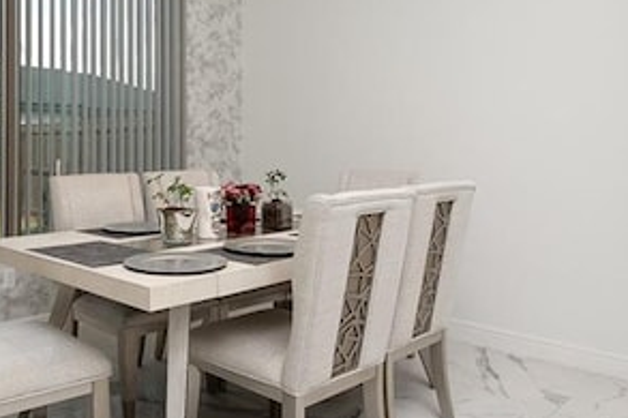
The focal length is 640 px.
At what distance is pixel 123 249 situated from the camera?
2.21 meters

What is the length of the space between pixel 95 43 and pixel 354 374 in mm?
2544

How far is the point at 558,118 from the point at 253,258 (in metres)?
1.98

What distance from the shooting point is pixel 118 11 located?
3722mm

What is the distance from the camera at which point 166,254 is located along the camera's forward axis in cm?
210

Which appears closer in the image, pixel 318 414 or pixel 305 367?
pixel 305 367

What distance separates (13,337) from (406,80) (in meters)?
2.71

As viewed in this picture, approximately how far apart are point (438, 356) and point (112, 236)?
1.36 metres

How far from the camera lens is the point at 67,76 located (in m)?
3.44

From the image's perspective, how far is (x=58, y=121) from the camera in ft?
11.2

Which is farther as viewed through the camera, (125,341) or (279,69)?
(279,69)

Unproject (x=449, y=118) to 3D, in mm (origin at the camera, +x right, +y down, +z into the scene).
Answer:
(713, -509, 3736)

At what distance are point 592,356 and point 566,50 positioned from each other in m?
1.46

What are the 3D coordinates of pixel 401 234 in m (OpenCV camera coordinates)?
(0.25, 0.07, 2.07)

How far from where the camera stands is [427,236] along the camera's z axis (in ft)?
7.59

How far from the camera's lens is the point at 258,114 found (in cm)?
463

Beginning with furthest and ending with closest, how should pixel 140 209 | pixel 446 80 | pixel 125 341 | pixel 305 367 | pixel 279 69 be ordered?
pixel 279 69, pixel 446 80, pixel 140 209, pixel 125 341, pixel 305 367

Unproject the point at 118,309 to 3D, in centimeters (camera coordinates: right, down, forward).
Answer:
(-76, 39, 242)

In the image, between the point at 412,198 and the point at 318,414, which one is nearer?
the point at 412,198

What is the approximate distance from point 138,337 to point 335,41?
2.36m

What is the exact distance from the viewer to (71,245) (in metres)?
2.24

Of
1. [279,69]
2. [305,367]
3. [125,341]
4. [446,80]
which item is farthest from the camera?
[279,69]

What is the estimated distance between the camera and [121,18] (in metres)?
3.74
